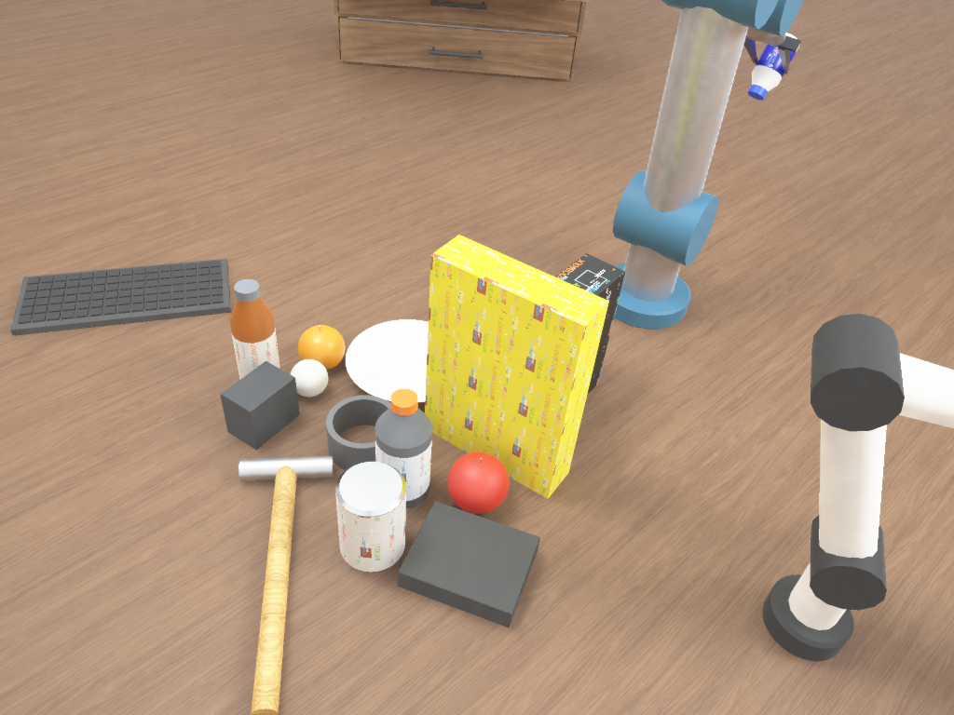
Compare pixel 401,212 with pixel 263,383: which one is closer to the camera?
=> Pixel 263,383 is closer to the camera.
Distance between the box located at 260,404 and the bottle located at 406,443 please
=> ~21.1 centimetres
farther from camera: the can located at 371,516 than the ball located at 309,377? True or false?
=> False
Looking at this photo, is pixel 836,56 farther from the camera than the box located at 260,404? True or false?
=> True
